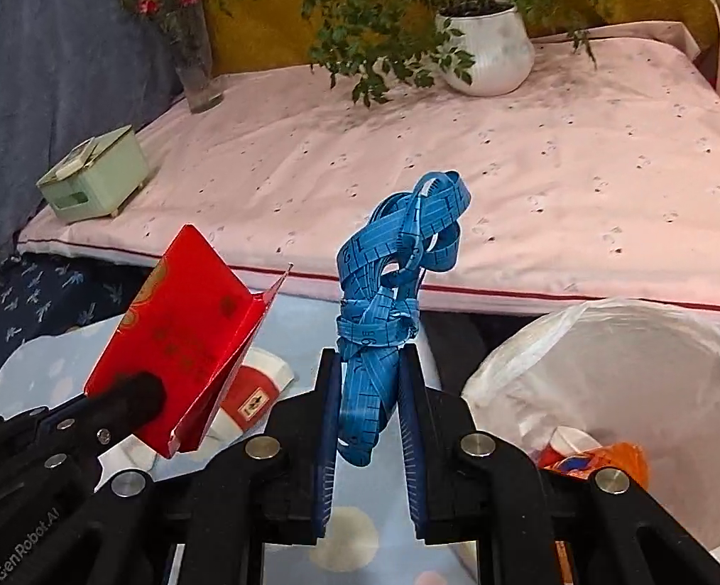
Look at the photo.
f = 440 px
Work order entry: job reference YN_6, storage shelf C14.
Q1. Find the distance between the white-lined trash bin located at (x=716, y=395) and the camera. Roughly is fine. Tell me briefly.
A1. Around 26 centimeters.

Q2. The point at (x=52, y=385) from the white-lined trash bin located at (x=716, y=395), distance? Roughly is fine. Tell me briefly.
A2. About 72 centimeters.

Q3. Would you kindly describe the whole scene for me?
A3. A black gripper holds a bundled blue tape in front of a surface covered with a pink patterned cloth, where a potted plant, a glass vase and a pale green box stand. To the left, a folded red item is held near another dark gripper part, above a light blue spotted surface. On the right is a bin with a whitish liner and some colourful rubbish inside.

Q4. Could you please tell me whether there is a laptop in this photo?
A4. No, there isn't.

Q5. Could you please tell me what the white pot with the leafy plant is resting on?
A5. The white pot is resting on the pink patterned cloth.

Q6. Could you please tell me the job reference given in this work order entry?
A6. YN_6

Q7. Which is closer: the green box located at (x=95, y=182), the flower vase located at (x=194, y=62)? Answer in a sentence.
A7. That's the green box.

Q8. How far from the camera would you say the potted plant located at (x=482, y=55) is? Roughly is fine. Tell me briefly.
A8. 56 centimeters, roughly.

